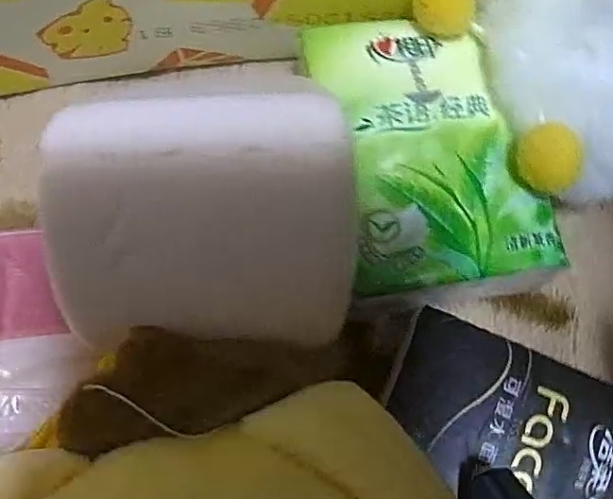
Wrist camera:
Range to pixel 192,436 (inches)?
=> I'd estimate 3.6 inches.
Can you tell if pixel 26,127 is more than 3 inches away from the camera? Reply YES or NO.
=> YES
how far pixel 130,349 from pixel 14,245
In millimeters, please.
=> Straight line: 61 millimeters.
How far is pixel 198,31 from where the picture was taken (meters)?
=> It's about 0.155 meters away.
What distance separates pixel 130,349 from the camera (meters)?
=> It's roughly 0.093 meters from the lens.
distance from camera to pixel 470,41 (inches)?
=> Approximately 5.7 inches.
